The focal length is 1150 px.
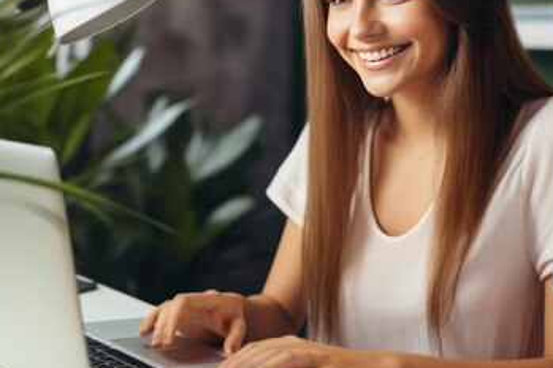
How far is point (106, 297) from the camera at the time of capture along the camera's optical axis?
1.85m

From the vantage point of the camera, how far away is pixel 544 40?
112 inches

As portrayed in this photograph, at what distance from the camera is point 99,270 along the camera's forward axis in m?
3.10

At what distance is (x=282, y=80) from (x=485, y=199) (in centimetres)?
221

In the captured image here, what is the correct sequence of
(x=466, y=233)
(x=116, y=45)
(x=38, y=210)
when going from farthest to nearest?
(x=116, y=45) → (x=466, y=233) → (x=38, y=210)

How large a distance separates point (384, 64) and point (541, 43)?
1.21 metres

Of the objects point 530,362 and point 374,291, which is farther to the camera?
point 374,291

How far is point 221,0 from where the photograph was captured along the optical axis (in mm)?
3638

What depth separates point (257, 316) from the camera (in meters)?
1.78

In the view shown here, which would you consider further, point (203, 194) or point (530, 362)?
point (203, 194)

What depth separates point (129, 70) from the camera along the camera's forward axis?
3040mm

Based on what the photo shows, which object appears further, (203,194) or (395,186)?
(203,194)

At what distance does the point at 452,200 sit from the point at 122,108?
6.40ft

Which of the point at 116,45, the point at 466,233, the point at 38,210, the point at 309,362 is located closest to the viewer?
the point at 38,210

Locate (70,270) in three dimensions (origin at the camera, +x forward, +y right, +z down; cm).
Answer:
(111, -20, 8)

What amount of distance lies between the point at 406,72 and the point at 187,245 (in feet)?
4.79

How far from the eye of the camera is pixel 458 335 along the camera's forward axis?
170 centimetres

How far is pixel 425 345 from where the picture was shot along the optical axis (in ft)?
5.66

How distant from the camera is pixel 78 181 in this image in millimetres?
2873

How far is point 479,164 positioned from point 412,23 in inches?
9.2

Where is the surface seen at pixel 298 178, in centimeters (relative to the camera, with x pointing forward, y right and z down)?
(192, 4, -1)

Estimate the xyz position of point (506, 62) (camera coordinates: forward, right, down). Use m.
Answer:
(1.74, 0.35, -0.18)

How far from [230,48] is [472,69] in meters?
2.03
